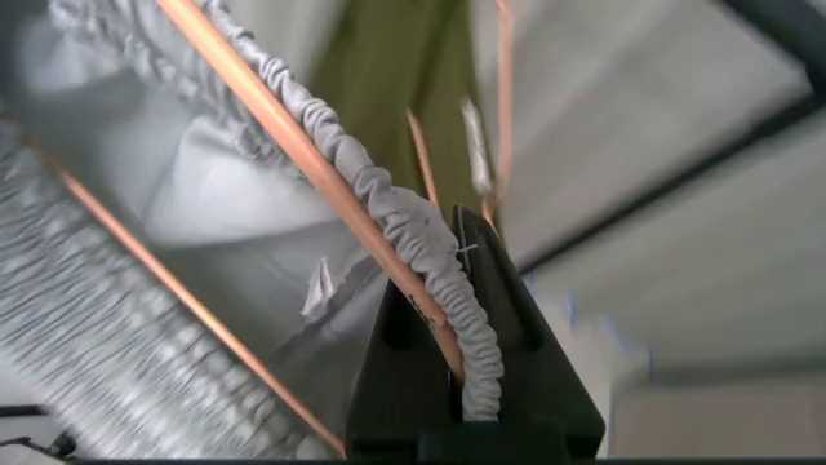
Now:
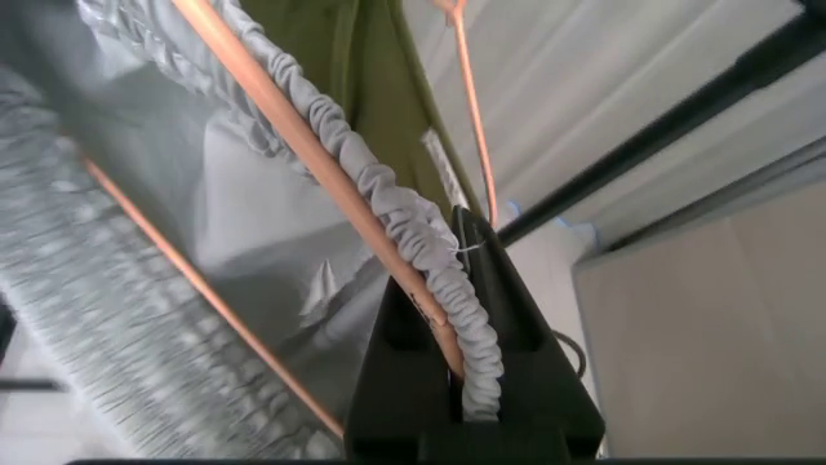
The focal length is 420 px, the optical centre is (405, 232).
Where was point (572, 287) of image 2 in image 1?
[611, 403]
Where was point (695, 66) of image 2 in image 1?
[792, 201]
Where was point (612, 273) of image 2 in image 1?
[658, 401]
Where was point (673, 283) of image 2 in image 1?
[725, 433]
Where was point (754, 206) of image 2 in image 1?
out of view
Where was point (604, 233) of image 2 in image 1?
[662, 360]
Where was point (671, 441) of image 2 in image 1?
out of view
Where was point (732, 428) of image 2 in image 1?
out of view
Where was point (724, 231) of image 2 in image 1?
[801, 393]
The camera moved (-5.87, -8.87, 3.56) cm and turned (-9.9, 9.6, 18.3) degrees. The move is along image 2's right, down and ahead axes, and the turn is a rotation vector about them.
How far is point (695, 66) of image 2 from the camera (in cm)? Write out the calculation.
In image 1: (792, 201)
Lens distortion: too large to triangulate
Estimated depth ≈ 95.0 cm
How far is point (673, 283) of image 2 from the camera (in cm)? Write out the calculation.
In image 1: (725, 433)
Lens distortion: too large to triangulate
Estimated depth ≈ 127.6 cm
